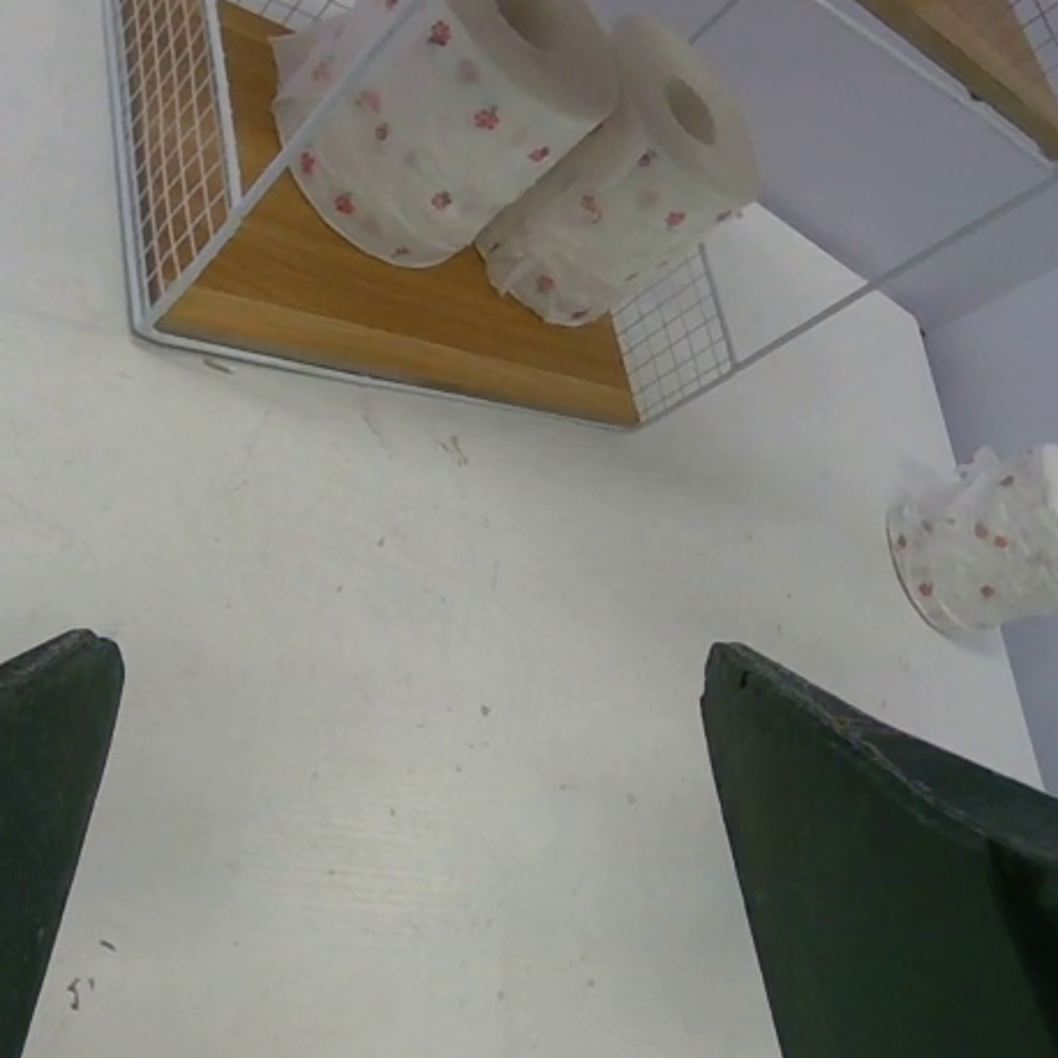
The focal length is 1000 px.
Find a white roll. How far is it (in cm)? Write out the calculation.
Pixel: (999, 539)
Endpoints: (980, 454), (1022, 615)
Size in the image = √((1022 − 980)² + (615 − 454)²) = 166 px
Real size ≈ 11.9 cm
Depth = focal length × real size ÷ size in the image = 1000 × 11.9 ÷ 166 = 71.7 cm
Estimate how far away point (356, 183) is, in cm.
44.5
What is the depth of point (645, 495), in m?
0.574
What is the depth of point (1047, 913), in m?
0.065
